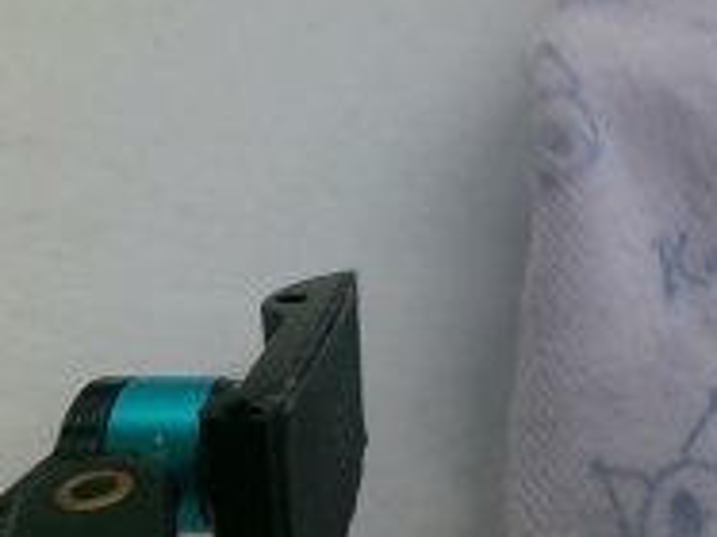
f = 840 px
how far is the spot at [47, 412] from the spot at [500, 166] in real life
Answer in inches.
approx 3.6in
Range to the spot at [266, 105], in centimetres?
It's about 16.7cm away.
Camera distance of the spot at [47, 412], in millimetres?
Roughly 123mm.
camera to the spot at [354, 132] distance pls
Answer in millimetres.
The camera is 165mm from the spot at [354, 132].
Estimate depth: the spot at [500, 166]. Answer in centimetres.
I'd estimate 16.5cm.
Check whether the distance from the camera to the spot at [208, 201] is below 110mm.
nope
